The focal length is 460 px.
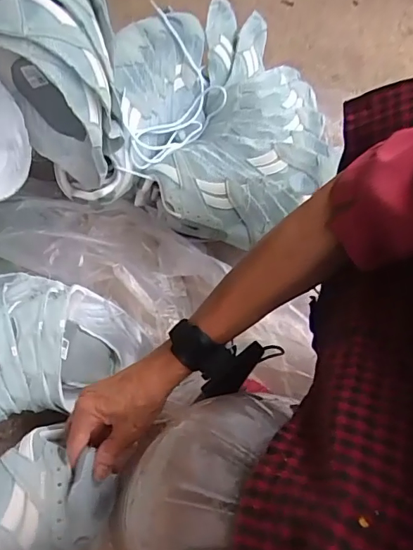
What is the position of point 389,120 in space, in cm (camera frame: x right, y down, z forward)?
(14.2, -12.1, 41.9)

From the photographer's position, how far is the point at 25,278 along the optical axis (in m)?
0.56

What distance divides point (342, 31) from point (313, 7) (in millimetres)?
82

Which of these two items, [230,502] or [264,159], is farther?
[264,159]

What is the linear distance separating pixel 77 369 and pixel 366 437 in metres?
0.39

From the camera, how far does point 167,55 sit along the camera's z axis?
28.25 inches

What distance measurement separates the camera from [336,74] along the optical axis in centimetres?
98.7

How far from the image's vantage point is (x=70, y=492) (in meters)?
0.40

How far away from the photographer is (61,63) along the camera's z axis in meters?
0.48

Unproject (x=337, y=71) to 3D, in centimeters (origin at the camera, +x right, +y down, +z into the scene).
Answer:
(23.9, -38.8, 99.5)

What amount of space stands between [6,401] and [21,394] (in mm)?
18

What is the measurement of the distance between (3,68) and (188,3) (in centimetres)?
63.5

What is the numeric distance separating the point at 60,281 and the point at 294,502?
17.91 inches

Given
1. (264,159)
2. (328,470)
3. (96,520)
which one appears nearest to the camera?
(328,470)

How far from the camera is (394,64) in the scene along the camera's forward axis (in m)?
1.02

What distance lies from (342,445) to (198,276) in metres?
0.46

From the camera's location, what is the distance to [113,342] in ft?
1.97

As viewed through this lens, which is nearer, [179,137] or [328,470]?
[328,470]

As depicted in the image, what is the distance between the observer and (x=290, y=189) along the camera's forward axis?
2.358ft

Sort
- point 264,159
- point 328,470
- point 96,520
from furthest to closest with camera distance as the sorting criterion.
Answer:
point 264,159 → point 96,520 → point 328,470

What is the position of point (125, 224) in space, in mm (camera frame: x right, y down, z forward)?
(-133, -73, 706)

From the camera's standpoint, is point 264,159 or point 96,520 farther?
point 264,159

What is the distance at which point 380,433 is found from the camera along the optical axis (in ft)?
0.84
